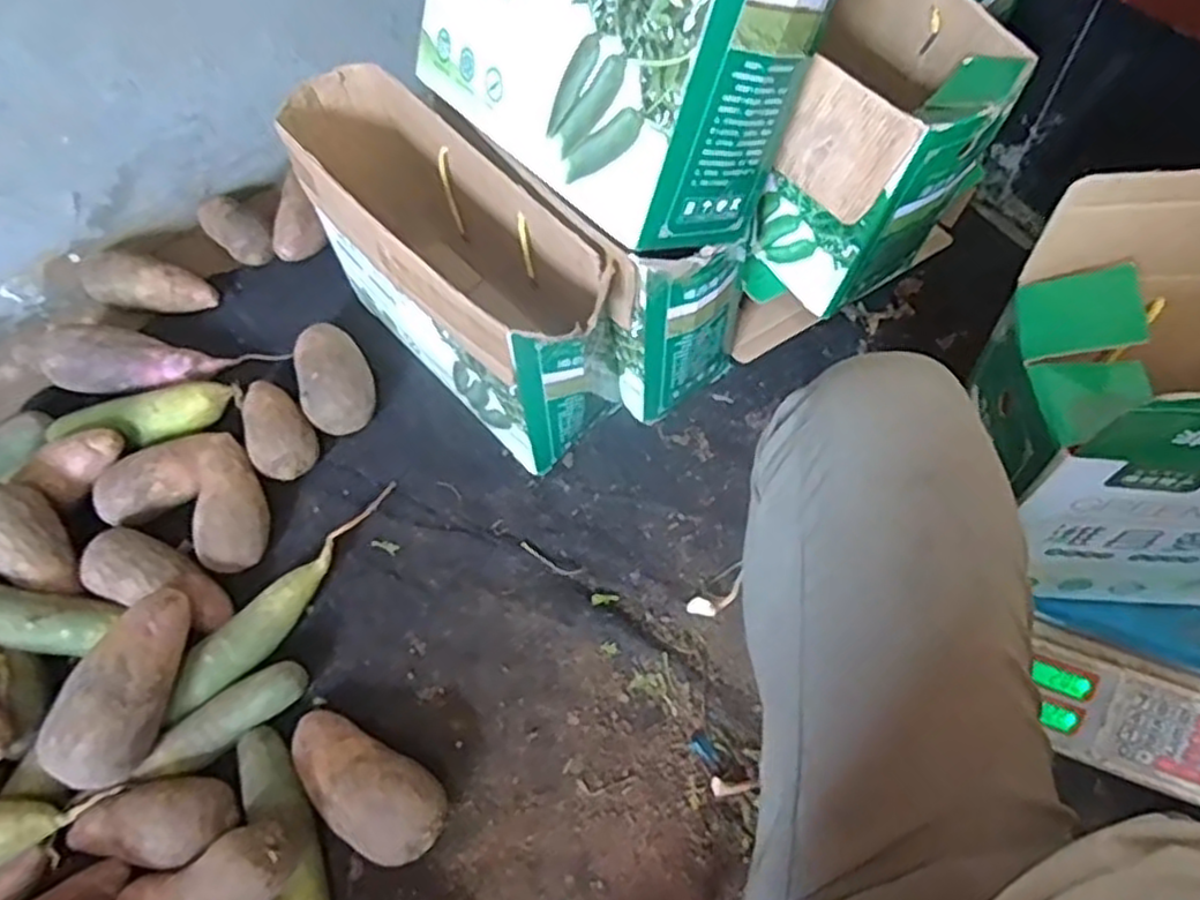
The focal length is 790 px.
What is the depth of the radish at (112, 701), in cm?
73.0
